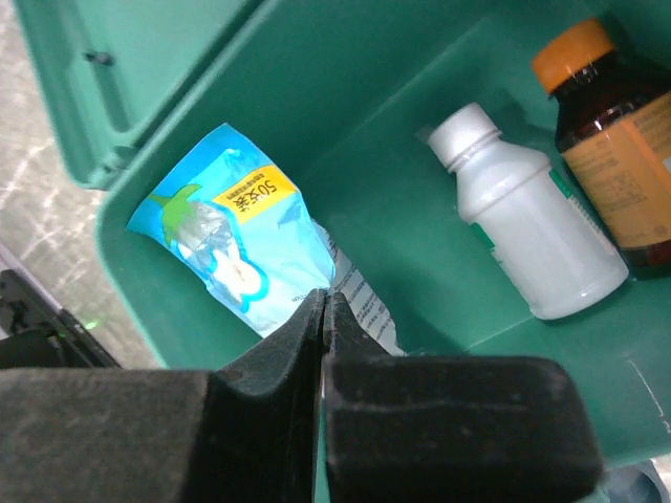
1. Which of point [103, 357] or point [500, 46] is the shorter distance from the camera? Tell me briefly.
From the camera's viewpoint, the closer of point [103, 357] and point [500, 46] is point [500, 46].
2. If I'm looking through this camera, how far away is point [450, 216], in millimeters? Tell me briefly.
Point [450, 216] sits 225 mm from the camera.
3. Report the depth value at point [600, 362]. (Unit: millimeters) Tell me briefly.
In this image, the depth of point [600, 362] is roughly 143 mm.
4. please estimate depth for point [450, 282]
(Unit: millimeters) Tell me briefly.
The estimated depth of point [450, 282] from the camera is 232 mm.
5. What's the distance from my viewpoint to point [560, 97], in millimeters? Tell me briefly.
The camera sees point [560, 97] at a depth of 171 mm.
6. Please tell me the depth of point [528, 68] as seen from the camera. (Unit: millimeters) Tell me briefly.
In this image, the depth of point [528, 68] is roughly 197 mm.
